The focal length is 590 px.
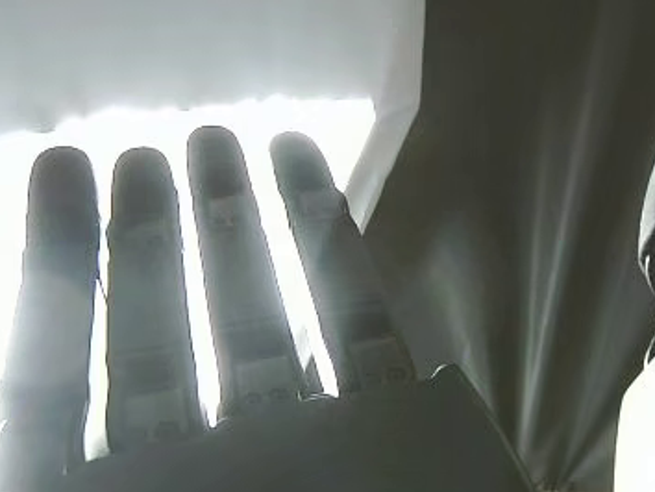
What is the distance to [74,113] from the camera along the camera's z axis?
40.5 cm

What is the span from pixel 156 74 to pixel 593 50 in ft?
1.784

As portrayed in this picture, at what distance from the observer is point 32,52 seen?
37.5cm

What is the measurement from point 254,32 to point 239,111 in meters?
0.059

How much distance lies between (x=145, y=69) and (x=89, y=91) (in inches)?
1.56

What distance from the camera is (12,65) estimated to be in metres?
0.371

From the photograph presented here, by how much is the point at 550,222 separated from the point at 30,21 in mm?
618

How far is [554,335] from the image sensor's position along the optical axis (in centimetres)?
81.8

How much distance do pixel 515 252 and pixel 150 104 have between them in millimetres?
539

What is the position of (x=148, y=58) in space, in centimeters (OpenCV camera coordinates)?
(-11.7, -12.3, 42.1)

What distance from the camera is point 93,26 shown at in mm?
391

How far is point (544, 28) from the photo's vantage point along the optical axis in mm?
697

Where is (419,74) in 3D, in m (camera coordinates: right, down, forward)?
(0.094, -0.172, 0.621)

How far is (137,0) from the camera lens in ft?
1.320

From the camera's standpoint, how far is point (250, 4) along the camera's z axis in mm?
455

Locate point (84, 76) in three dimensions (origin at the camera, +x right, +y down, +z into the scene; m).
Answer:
(-0.152, -0.105, 0.399)

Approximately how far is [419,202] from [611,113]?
0.891 ft

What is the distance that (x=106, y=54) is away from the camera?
40.2cm

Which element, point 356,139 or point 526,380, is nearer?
point 356,139
